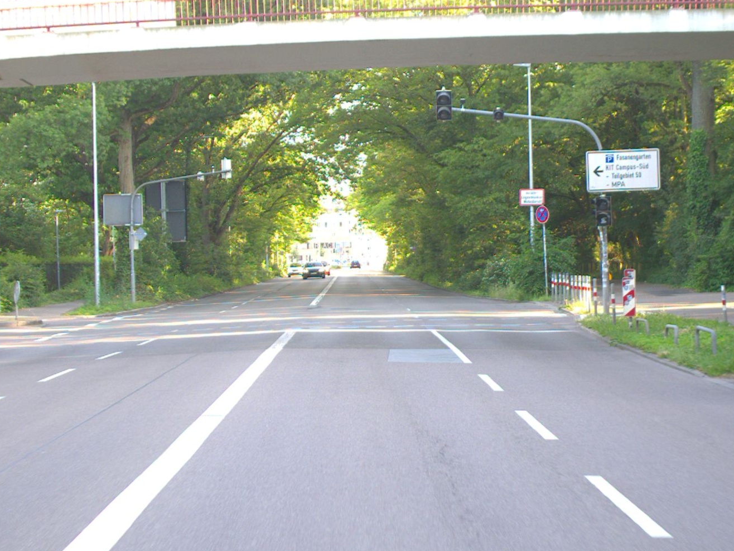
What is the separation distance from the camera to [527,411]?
19.6 metres

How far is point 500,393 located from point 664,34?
14270 mm

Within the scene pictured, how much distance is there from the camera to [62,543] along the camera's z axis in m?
10.4

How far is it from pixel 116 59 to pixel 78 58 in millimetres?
676

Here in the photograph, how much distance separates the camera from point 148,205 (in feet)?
253

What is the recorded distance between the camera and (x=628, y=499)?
12438 millimetres

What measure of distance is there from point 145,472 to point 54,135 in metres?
61.3

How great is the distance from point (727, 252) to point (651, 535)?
57.8 metres

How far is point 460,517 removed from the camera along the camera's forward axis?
11.3m

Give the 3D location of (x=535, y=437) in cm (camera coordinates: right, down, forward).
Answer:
(147, 140, 1664)

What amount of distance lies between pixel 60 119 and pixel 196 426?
5783 centimetres

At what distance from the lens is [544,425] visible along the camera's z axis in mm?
17840

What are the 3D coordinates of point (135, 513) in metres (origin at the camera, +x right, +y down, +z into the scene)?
(-1.40, 1.42, 11.50)

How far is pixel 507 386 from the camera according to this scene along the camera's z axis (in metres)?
23.2

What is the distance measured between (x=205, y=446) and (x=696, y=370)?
12.8 m

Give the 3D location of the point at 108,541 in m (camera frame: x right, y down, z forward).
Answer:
(-1.40, 1.43, 10.36)

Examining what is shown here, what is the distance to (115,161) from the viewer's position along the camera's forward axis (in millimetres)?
71864

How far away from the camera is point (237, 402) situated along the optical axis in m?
20.3
